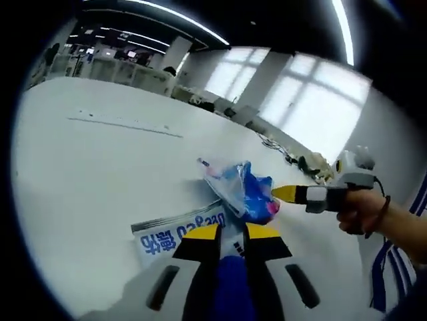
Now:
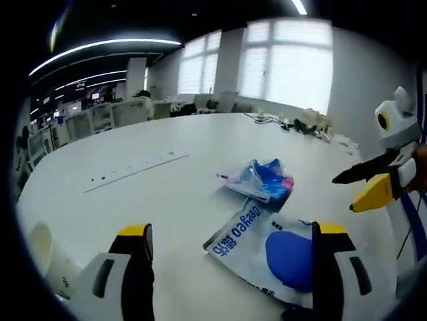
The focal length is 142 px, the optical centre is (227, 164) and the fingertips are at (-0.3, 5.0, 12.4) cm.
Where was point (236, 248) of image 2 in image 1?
[171, 252]
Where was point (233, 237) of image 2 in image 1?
[175, 236]
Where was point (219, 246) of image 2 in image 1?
[151, 238]
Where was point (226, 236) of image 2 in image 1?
[166, 231]
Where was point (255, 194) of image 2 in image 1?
[230, 200]
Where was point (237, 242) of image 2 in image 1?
[176, 245]
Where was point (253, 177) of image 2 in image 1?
[237, 179]
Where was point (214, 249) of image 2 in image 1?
[142, 239]
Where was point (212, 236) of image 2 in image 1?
[149, 222]
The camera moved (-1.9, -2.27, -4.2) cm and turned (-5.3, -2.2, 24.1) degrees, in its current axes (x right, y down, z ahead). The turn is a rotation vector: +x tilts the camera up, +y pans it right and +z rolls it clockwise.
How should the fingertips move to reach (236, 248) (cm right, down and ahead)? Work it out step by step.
Same point in image 1: (171, 252)
Lens distortion: too large to triangulate
Depth ≈ 13.8 cm
Right of the camera ≈ 1.0 cm
Down from the camera ≈ 9.3 cm
From the fingertips = (right, down, depth) - fingertips = (1.0, 9.3, 13.8) - (-0.3, 5.0, 12.4) = (1.3, 4.3, 1.4) cm
Would the fingertips close on that exact spot? no
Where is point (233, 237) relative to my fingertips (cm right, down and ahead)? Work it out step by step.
Same point in image 1: (175, 236)
Lens distortion: too large to triangulate
Depth ≈ 15.0 cm
Right of the camera ≈ 0.6 cm
Down from the camera ≈ 8.4 cm
From the fingertips = (right, down, depth) - fingertips = (0.6, 8.4, 15.0) - (-0.3, 5.0, 12.4) = (0.9, 3.4, 2.6) cm
Would the fingertips close on that exact spot? no
